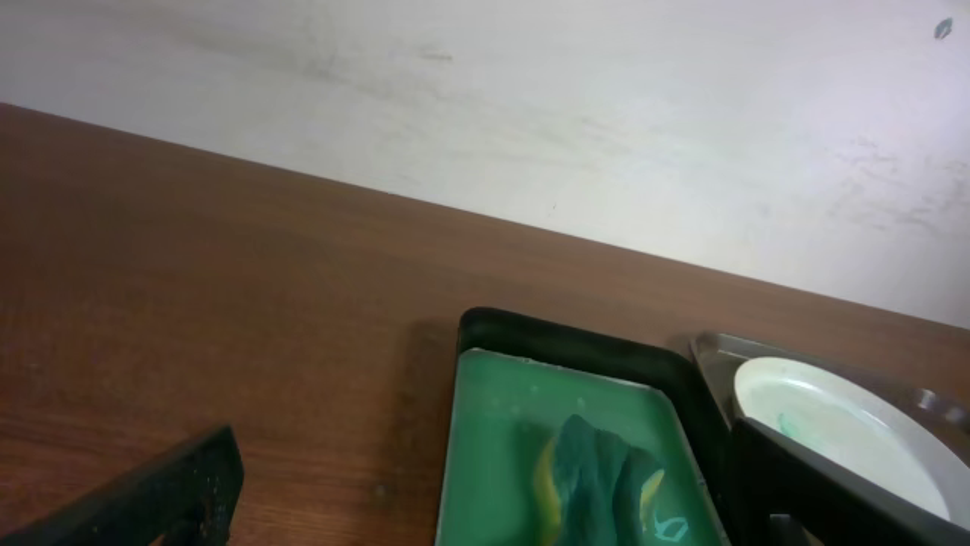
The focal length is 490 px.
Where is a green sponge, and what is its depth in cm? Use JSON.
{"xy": [597, 475], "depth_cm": 27.8}
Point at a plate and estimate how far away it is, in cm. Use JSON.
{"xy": [793, 396], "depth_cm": 44.7}
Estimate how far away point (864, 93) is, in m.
0.56
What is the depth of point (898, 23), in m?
0.53
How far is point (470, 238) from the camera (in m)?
0.57
